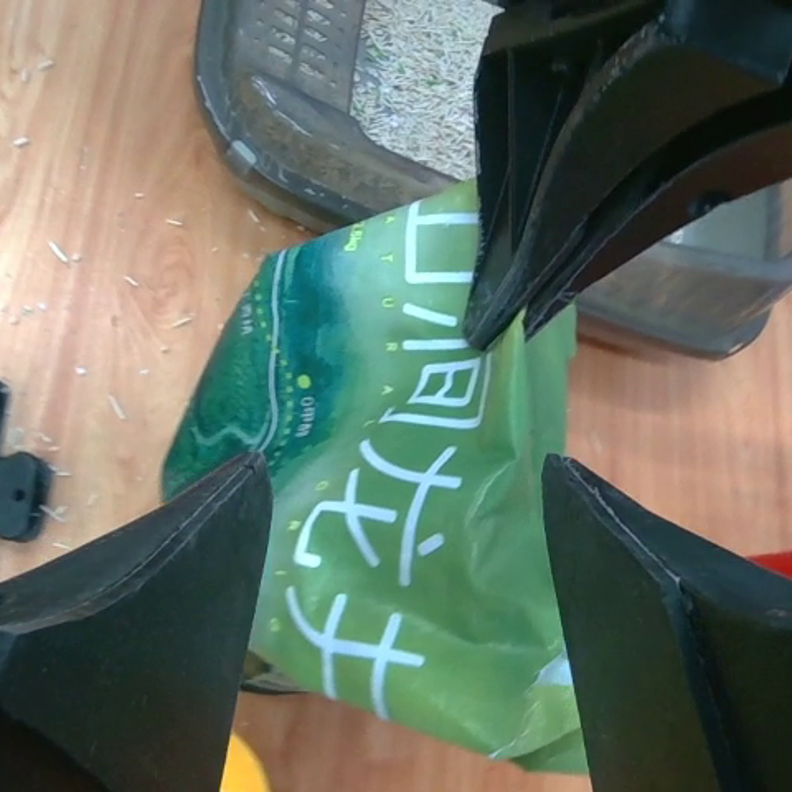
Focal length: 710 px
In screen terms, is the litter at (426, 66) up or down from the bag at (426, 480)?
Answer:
Up.
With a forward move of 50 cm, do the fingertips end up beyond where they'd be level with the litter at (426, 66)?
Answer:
Yes.
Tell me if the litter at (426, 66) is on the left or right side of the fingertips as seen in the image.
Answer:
Right.
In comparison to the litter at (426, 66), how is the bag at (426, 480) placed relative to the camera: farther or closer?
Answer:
Closer.
